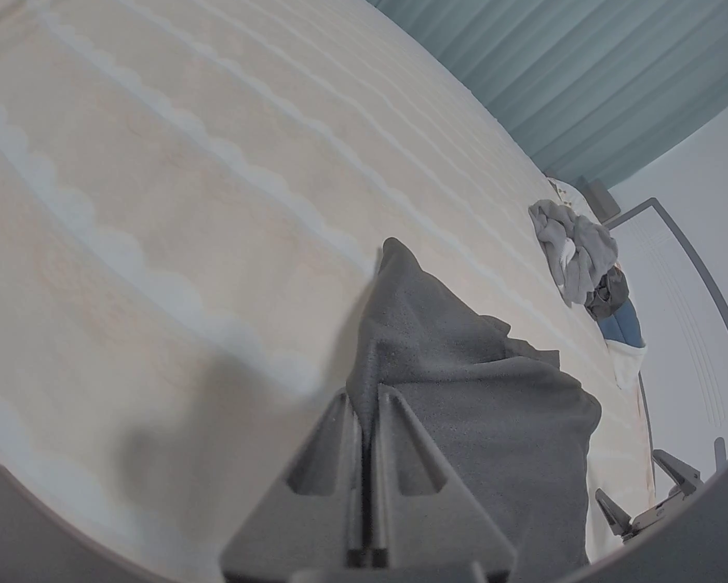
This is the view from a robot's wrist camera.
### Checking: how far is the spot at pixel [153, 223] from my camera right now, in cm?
9.3 centimeters

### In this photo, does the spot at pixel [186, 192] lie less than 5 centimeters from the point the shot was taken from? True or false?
False

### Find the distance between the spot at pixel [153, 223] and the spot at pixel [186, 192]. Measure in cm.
2.2 centimeters

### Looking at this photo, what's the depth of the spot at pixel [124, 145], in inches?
3.5 inches

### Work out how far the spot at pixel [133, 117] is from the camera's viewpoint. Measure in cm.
9.5 centimeters

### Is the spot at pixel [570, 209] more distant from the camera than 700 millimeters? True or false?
False

